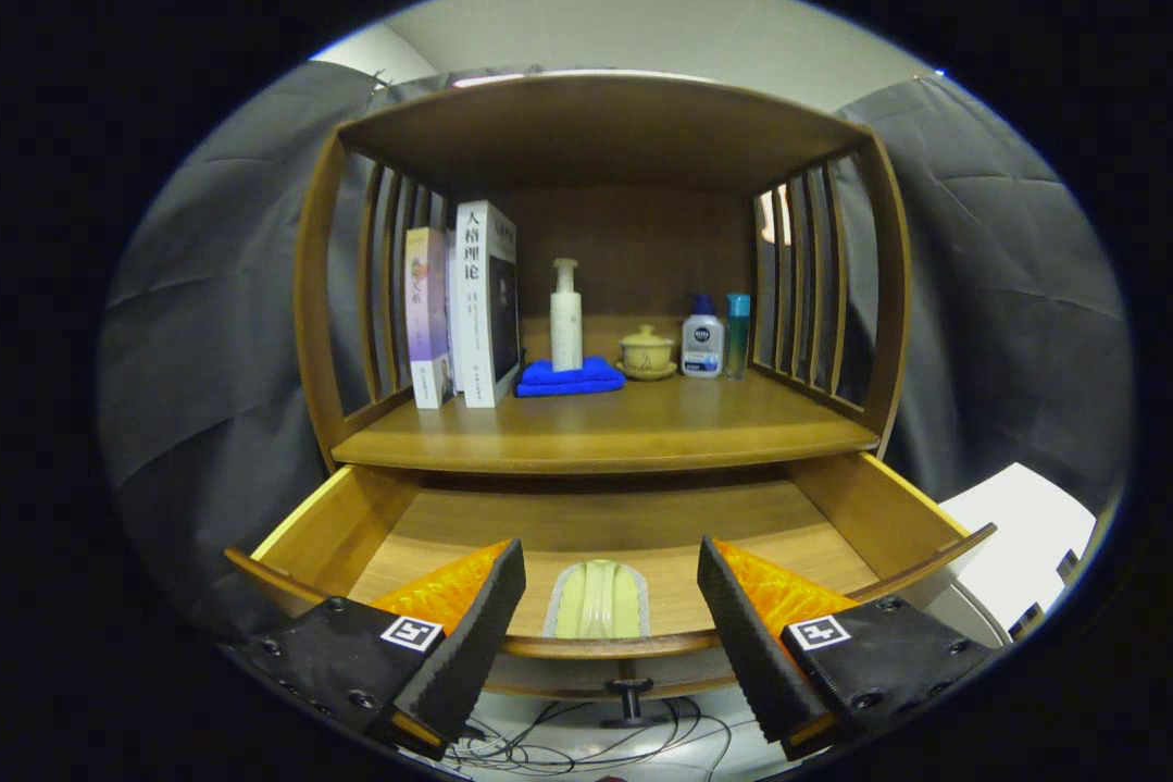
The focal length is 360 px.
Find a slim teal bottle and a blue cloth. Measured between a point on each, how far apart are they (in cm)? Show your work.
Slim teal bottle: at (737, 301), depth ≈ 45.9 cm
Blue cloth: at (593, 377), depth ≈ 43.3 cm
Gap across the image ≈ 23.5 cm
Depth gap = 45.9 − 43.3 = 2.6 cm
Total distance = √(gap across the image² + depth gap²) = √(23.5² + 2.6²) = 23.6 cm
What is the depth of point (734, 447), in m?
0.28
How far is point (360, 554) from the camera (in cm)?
23.9
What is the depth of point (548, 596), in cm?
24.6
